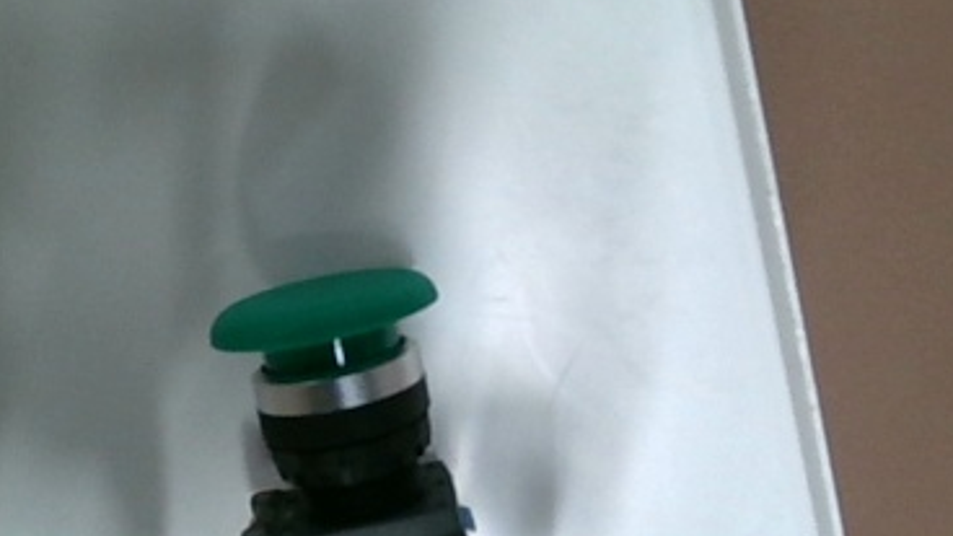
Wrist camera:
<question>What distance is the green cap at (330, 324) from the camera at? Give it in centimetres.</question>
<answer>17.0</answer>
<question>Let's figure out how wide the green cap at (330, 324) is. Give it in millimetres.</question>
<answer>17</answer>
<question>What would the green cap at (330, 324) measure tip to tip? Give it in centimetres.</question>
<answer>3.7</answer>
